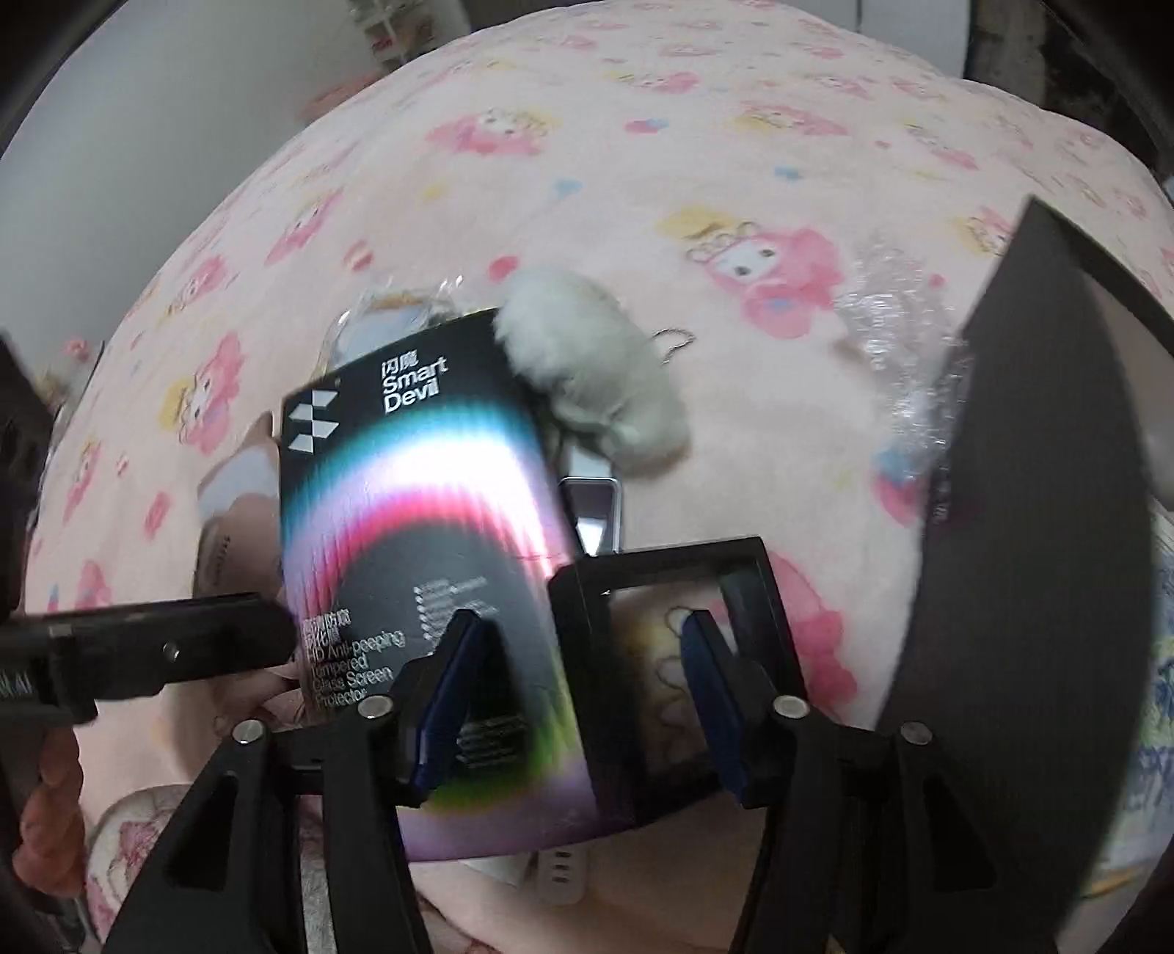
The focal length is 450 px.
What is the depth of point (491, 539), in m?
0.13
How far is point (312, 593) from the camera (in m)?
0.13
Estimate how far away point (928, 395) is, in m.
0.14
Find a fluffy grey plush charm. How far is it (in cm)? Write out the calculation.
Position in the image: (594, 366)
Opposite edges: (549, 413), (638, 325)
Size in the image = sqrt((638 - 549)**2 + (413 - 325)**2) = 125 px
True size ~ 4.2 cm
Distance = focal length * true size / size in the image = 450 * 4.2 / 125 = 15.1 cm
